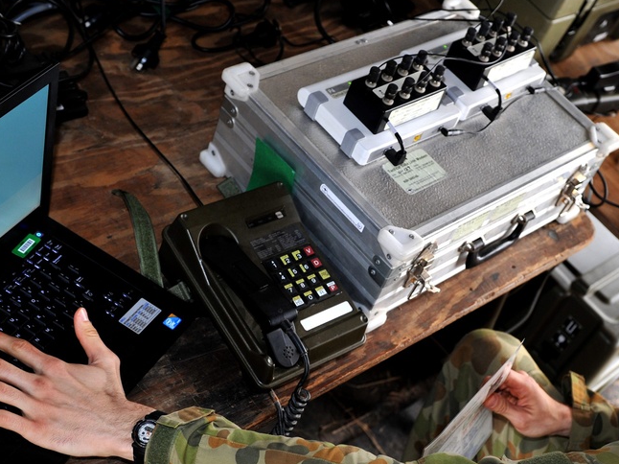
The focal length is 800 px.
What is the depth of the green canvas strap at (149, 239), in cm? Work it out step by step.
Edges: (119, 189), (177, 296)
Actual size ≈ 20.5 cm
Apparent size = √((177 − 119)² + (296 − 189)²) = 122 px
Distance from the camera = focal length × actual size / apparent size = 800 × 20.5 / 122 = 134.4 cm
